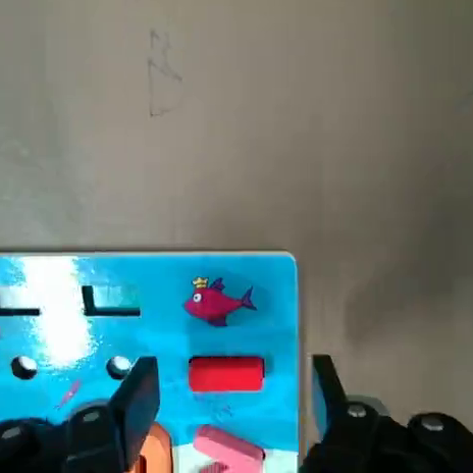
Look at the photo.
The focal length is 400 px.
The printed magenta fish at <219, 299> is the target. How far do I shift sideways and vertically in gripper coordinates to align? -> left 0.3 inches, up 0.9 inches
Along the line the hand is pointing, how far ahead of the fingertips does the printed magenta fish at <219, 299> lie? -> roughly 0.7 inches
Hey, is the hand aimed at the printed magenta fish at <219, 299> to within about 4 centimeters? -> yes
